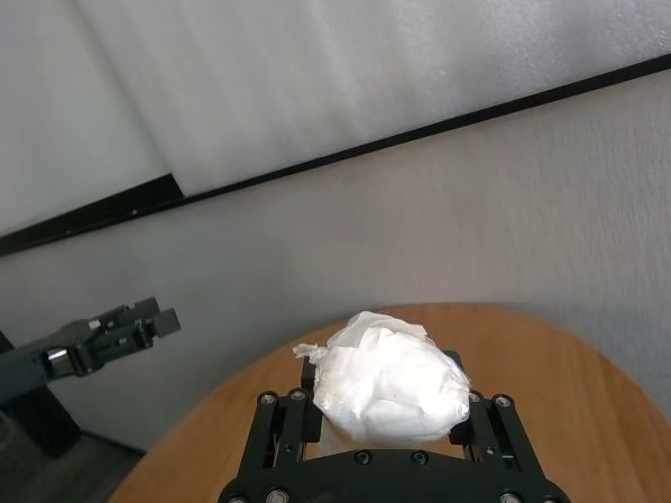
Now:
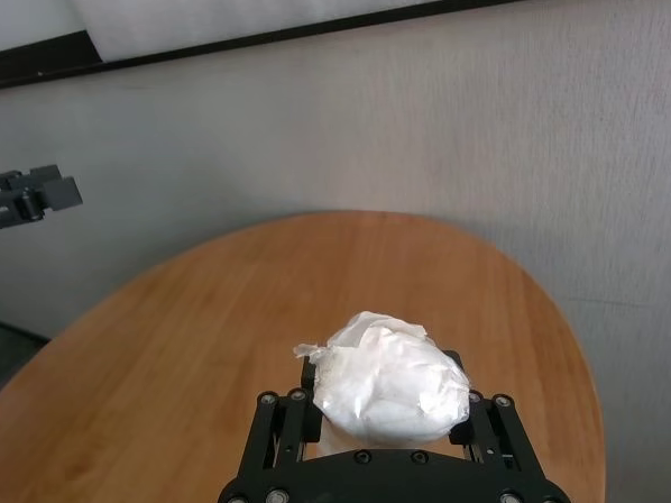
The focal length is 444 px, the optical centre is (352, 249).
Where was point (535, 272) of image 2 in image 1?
[615, 350]
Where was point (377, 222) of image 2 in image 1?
[442, 314]
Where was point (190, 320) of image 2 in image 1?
hidden
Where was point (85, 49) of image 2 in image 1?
[170, 188]
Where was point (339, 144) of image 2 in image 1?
[396, 243]
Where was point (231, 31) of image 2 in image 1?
[291, 160]
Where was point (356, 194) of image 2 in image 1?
[418, 288]
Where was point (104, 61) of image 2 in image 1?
[186, 196]
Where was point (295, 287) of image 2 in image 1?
hidden
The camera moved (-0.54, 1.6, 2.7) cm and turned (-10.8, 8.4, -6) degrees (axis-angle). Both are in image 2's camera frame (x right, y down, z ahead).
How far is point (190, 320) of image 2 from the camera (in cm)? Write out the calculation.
In image 1: hidden, so can't triangulate
Depth by eye ≈ 51.4 cm
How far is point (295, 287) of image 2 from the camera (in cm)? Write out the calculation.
In image 1: hidden, so can't triangulate
Depth by eye ≈ 51.8 cm
